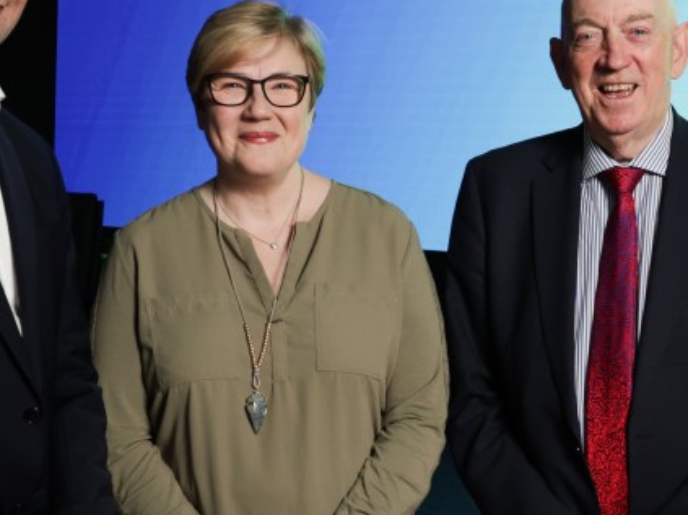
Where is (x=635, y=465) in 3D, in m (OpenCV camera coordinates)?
(0.35, 0.25, 1.57)

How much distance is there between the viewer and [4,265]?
4.80 ft

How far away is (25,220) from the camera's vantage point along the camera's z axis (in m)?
1.50

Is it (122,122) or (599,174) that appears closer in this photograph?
(599,174)

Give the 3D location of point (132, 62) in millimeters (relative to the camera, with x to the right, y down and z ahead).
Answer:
(-1057, -976, 6410)

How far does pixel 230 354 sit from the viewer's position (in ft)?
5.11

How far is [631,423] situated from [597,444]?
0.18ft

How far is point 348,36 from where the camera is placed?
549 centimetres

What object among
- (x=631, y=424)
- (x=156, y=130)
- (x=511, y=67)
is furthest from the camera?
(x=156, y=130)

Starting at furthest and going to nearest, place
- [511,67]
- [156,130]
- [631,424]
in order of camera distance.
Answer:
[156,130] > [511,67] > [631,424]

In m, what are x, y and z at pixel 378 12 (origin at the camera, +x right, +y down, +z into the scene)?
(0.14, -1.03, 5.40)

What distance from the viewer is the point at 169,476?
1.56 meters

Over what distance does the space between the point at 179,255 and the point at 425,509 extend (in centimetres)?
276

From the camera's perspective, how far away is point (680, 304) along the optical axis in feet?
5.15

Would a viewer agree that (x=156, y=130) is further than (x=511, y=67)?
Yes

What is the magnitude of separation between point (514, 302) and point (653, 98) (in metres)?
0.31

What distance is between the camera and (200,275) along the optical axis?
5.21 feet

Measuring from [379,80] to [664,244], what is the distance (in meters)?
3.90

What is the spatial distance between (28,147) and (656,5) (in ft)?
2.64

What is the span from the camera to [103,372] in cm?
161

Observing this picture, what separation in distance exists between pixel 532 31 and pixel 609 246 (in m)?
3.44

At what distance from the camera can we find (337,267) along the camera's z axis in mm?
1613

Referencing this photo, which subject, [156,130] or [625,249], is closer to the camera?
[625,249]
